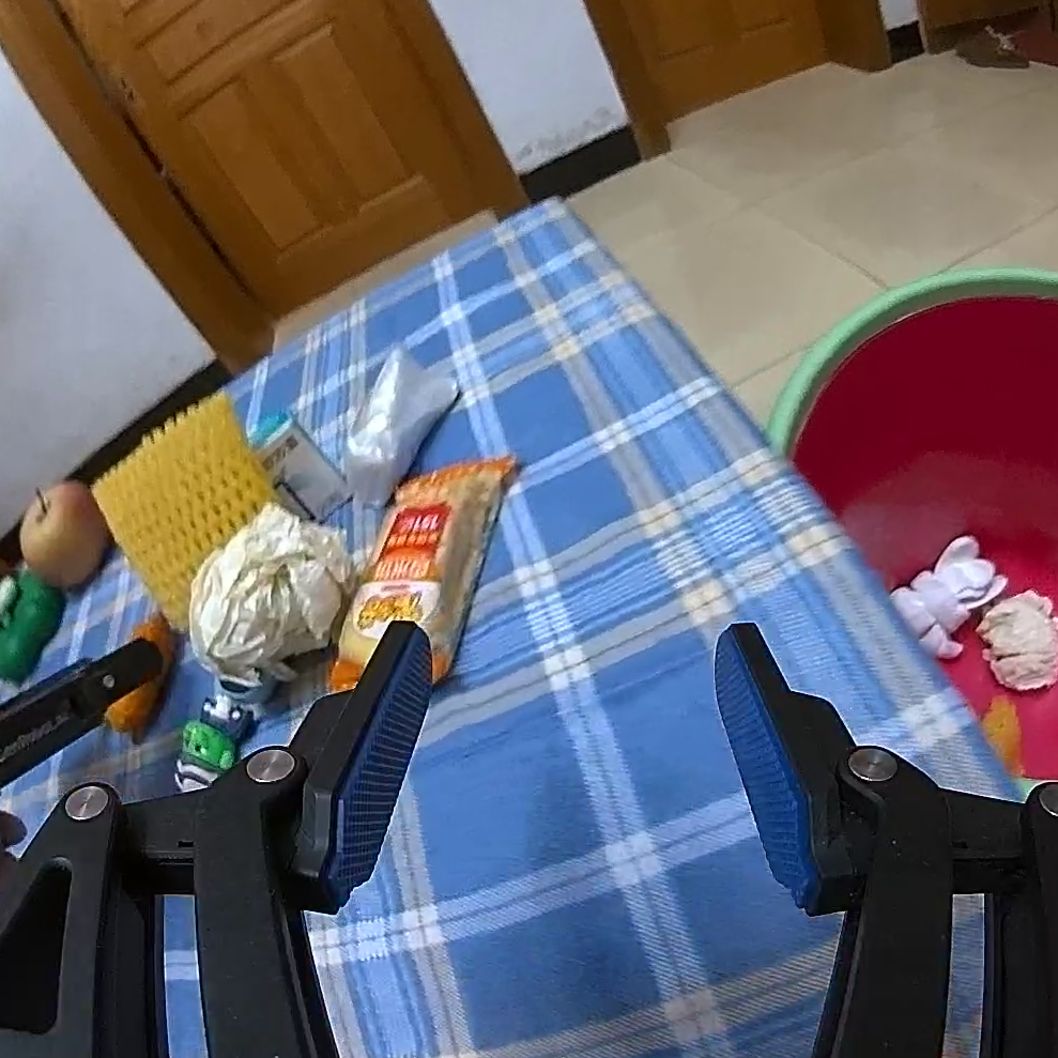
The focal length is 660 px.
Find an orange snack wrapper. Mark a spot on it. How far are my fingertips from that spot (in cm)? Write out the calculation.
Where the fingertips would meet: pixel (585, 648), depth ≈ 12.9 cm
Orange snack wrapper: pixel (428, 557), depth ≈ 22.4 cm
Forward = object depth - fingertip depth = 22.4 - 12.9 = 9.5 cm
Right of the fingertips ≈ -5.3 cm
Down from the fingertips ≈ -0.5 cm
Straight-line distance = sqrt(forward^2 + right^2 + down^2) = sqrt(9.5^2 + (-5.3)^2 + (-0.5)^2) = 10.9 cm
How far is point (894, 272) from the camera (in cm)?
109.5
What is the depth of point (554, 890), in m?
0.153
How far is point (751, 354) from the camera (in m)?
1.090
